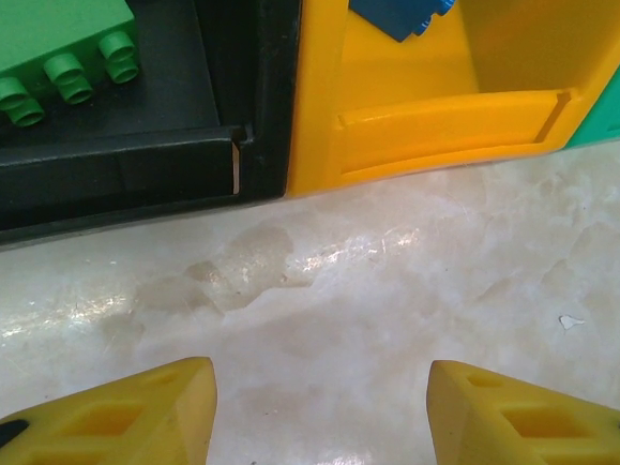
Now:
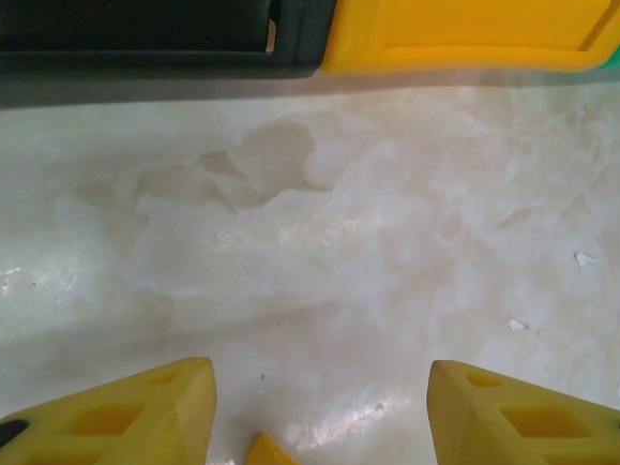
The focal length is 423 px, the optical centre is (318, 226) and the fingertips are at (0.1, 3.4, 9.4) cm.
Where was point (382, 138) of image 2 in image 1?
[357, 231]
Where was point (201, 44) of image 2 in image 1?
[176, 195]
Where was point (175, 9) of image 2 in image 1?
[149, 174]
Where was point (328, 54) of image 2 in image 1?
[289, 186]
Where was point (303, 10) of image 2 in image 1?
[259, 161]
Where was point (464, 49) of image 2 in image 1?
[420, 160]
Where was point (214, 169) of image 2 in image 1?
[200, 278]
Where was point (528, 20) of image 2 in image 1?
[479, 127]
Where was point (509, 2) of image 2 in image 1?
[457, 117]
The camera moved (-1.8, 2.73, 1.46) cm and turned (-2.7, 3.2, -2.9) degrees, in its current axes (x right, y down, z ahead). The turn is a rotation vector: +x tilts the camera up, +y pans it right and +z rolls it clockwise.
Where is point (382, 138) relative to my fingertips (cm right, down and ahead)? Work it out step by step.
In image 1: (357, 231)
Lens distortion: small
With the camera's turn undone = (357, 231) rotated by (2.7, -3.2, 2.9) degrees = (333, 212)
Disparity in y = 212 - 138 = 74 px
Pixels from centre = 212 - 226 = -14 px
Depth = (focal length · move down - pixels from centre · move ahead) / disparity = (423 · 2.73 - (-14) · 1.46) / 74 = (1154.79 - (-20.44)) / 74 = 1175.23 / 74 = 15.9 cm
Right of the camera = (x - centre x) · depth / focal length = (382 - 318) · 15.9 / 423 = 2.4 cm
Down from the camera = (y - centre y) · depth / focal length = (138 - 226) · 15.9 / 423 = -3.3 cm
From the fingertips = (right, down, depth) - fingertips = (2.4, -3.3, 15.9) - (0.1, 3.4, 9.4) = (2.3, -6.7, 6.5) cm
Between the fingers? no
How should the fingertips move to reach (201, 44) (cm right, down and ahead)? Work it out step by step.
In image 1: (176, 195)
Lens distortion: small
With the camera's turn undone = (176, 195) rotated by (2.7, -3.2, 2.9) degrees = (151, 166)
Disparity in y = 166 - 44 = 122 px
Pixels from centre = 166 - 226 = -60 px
Depth = (focal length · move down - pixels from centre · move ahead) / disparity = (423 · 2.73 - (-60) · 1.46) / 122 = (1154.79 - (-87.6)) / 122 = 1242.39 / 122 = 10.2 cm
Right of the camera = (x - centre x) · depth / focal length = (201 - 318) · 10.2 / 423 = -2.8 cm
Down from the camera = (y - centre y) · depth / focal length = (44 - 226) · 10.2 / 423 = -4.4 cm
From the fingertips = (right, down, depth) - fingertips = (-2.8, -4.4, 10.2) - (0.1, 3.4, 9.4) = (-2.9, -7.8, 0.8) cm
Between the fingers? no
